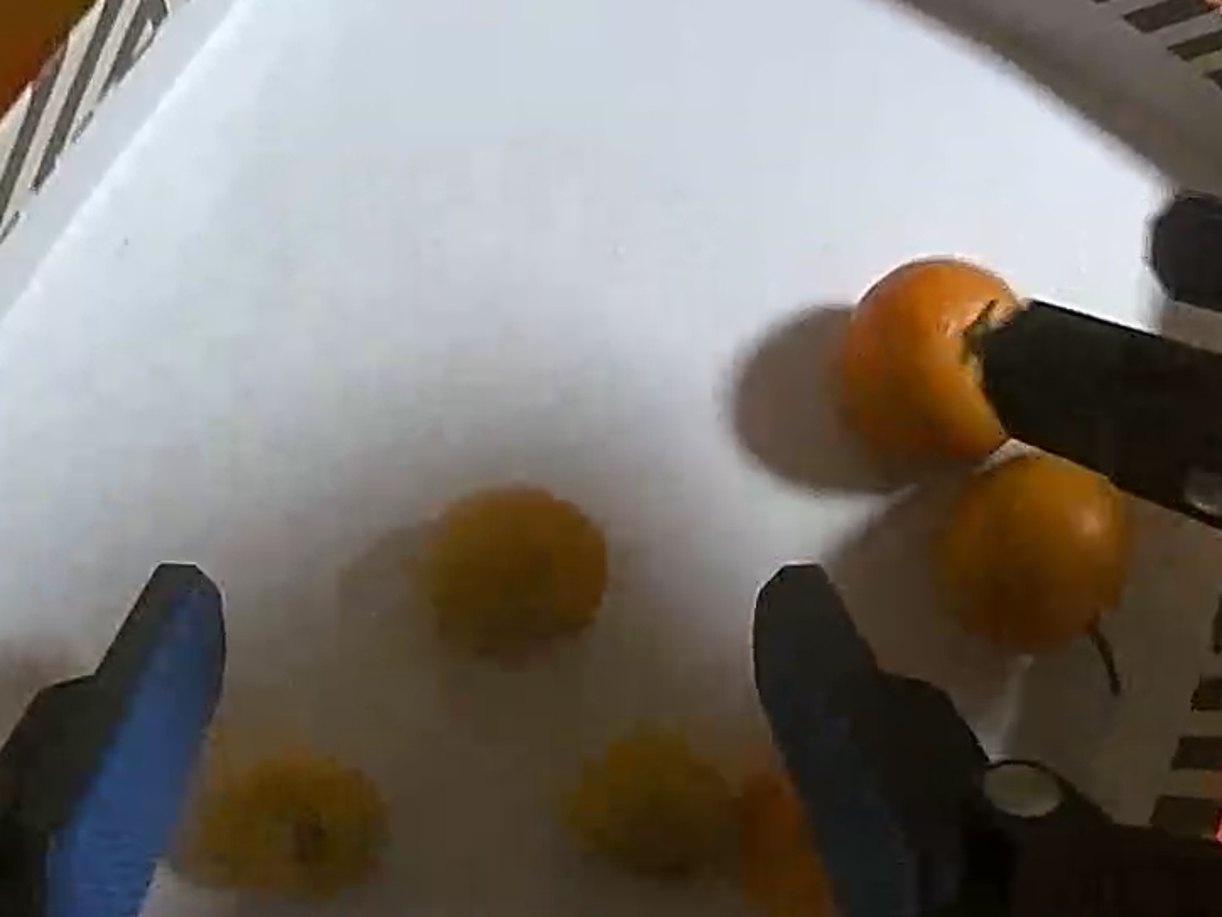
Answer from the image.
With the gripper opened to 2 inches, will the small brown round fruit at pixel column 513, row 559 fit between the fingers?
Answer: yes
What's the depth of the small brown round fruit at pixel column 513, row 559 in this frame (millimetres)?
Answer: ~142 millimetres
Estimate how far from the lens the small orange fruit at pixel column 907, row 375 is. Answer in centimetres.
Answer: ~15.2 centimetres
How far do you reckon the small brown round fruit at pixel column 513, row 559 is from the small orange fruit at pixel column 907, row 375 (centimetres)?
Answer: ~6.7 centimetres
